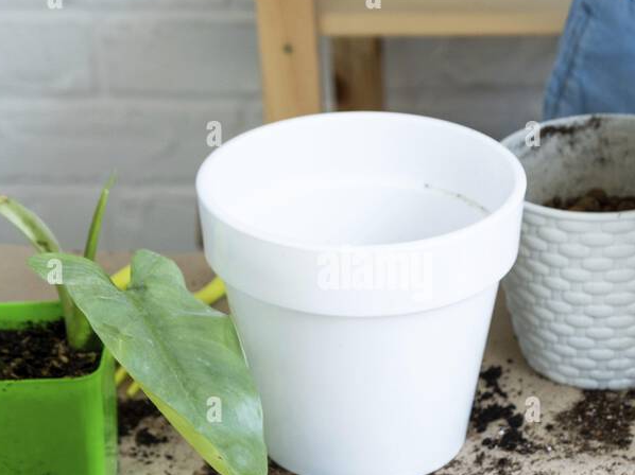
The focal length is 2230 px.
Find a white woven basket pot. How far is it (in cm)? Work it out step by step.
Pixel: (614, 259)
Opposite edges: (597, 388), (628, 115)
Size in pixels = √((628 - 597)² + (388 - 115)²) = 275 px
True size ≈ 16.9 cm
Depth = focal length × true size / size in pixels = 2230 × 16.9 / 275 = 137.0 cm
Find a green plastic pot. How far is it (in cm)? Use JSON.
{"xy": [38, 430], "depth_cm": 124.9}
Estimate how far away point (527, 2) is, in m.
1.800
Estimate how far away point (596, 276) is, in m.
1.339
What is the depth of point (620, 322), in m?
1.360
